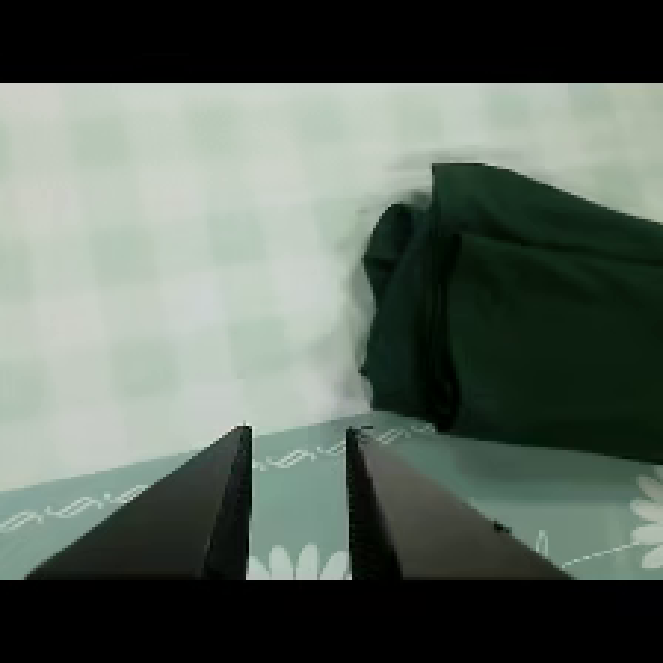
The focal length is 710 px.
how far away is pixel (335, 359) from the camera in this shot 0.483 metres, roughly.
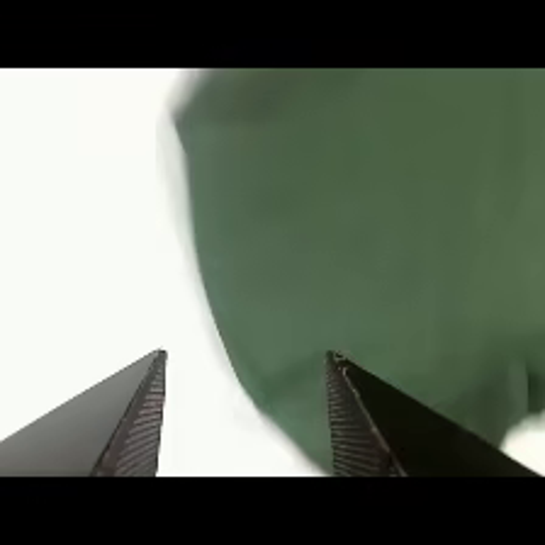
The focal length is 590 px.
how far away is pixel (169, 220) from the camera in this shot 0.253 metres, roughly.
